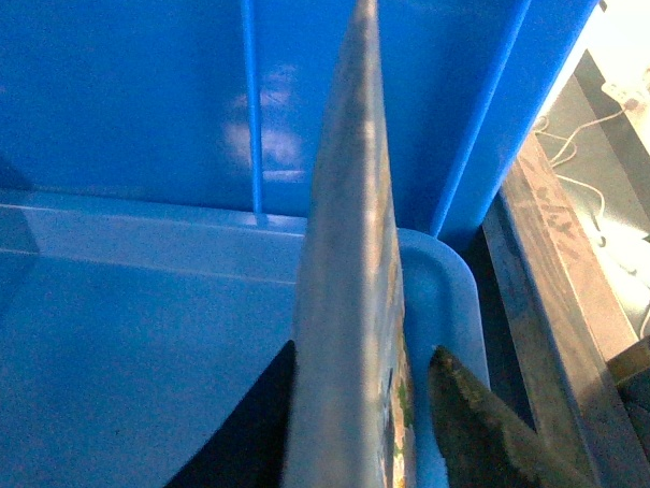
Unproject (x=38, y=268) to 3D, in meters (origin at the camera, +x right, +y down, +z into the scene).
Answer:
(-0.155, 0.013, 0.231)

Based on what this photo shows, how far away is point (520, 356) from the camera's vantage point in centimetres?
20.3

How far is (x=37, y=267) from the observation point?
0.23 meters

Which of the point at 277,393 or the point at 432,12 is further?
the point at 432,12

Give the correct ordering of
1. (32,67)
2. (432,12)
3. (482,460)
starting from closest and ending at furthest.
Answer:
(482,460) → (432,12) → (32,67)

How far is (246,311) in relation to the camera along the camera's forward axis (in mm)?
214

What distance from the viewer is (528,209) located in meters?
0.24

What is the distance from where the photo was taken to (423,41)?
153mm

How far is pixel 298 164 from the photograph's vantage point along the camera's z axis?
0.643 feet

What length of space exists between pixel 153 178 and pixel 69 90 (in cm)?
5.0

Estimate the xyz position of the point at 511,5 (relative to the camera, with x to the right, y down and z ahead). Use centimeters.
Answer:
(6.3, -8.1, 14.6)

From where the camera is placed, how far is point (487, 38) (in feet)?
0.50

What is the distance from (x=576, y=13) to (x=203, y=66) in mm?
134

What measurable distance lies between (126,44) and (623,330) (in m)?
0.26

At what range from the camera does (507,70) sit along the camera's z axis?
16.4cm

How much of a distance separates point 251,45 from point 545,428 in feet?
0.63

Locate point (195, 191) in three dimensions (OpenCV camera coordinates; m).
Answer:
(-0.064, -0.026, 0.213)

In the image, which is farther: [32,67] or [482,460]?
[32,67]

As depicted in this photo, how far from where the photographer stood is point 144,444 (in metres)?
0.17

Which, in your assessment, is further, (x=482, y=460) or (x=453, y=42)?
(x=453, y=42)

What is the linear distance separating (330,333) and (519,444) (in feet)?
0.12

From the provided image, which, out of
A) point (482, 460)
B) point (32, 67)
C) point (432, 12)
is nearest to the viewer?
point (482, 460)
